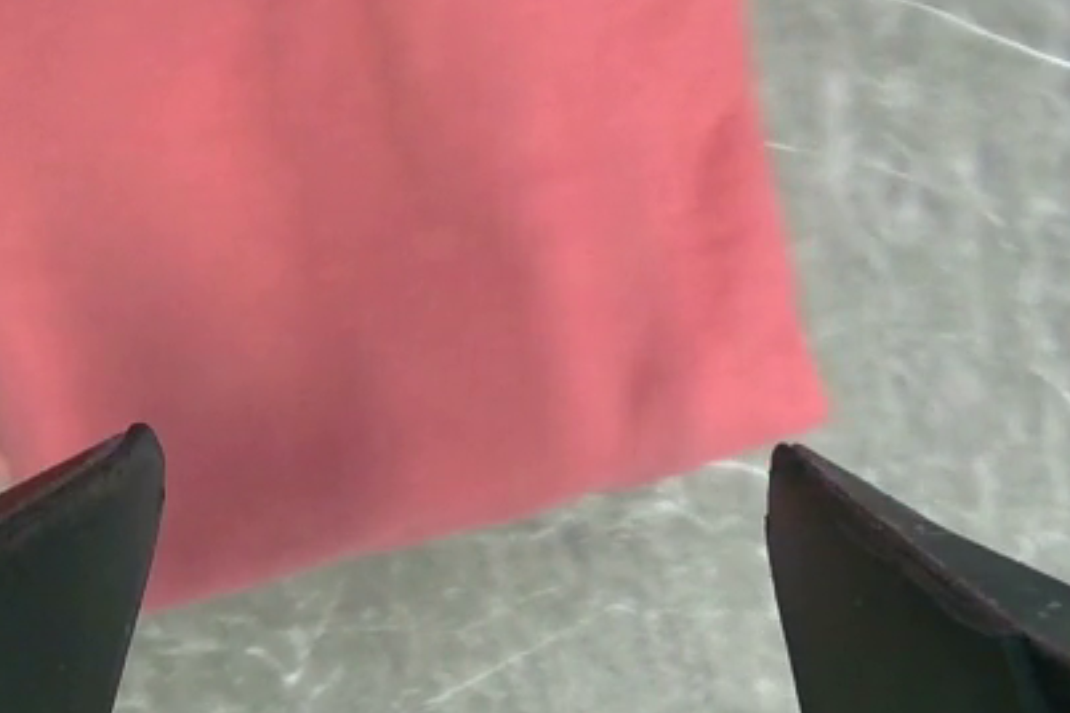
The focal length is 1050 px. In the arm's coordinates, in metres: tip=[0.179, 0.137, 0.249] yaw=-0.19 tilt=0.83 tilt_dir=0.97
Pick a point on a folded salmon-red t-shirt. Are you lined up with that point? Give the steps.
Folded salmon-red t-shirt: at (326, 97)
Going straight down, the gripper lands at: (277, 341)
Error right in the picture ≈ 0.014 m
Error up in the picture ≈ 0.063 m
Picture right, in the arm's axes = (cos(yaw), sin(yaw)) = (cos(-0.19), sin(-0.19)) = (0.982, -0.189)
Picture up, in the arm's axes = (-sin(yaw), cos(yaw)) = (0.189, 0.982)
Move = error right × picture right + error up × picture up = 0.014 × (0.982, -0.189) + 0.063 × (0.189, 0.982) = (0.026, 0.059) m
New position = tip + move = (0.179, 0.137) + (0.026, 0.059) = (0.205, 0.196) m
Length of the move = √(0.026² + 0.059²) = 0.064 m
Lined up (within 0.02 m)? 0.064 ≥ 0.02, so no
